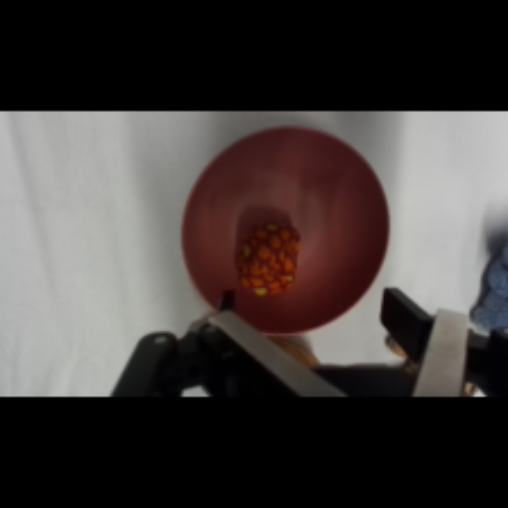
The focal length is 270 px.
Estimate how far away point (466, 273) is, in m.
0.310
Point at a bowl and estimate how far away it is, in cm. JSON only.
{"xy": [309, 180], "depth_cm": 26.1}
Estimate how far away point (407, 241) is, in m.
0.295
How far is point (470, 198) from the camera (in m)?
0.291
